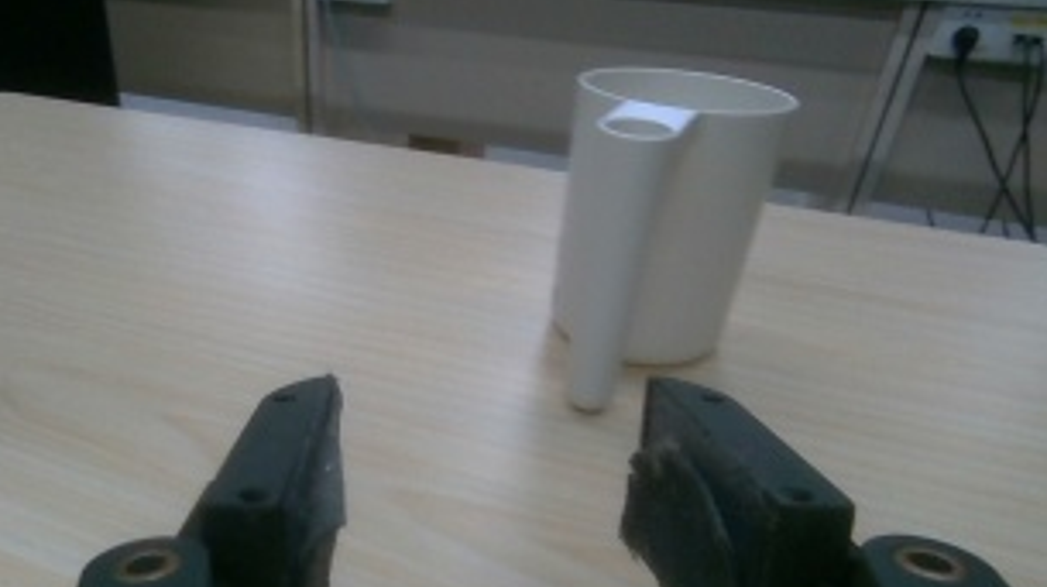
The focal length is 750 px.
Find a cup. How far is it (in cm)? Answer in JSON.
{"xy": [677, 132], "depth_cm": 21.1}
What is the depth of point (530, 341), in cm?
30.7
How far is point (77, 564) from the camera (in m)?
0.199
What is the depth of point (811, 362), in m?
0.301
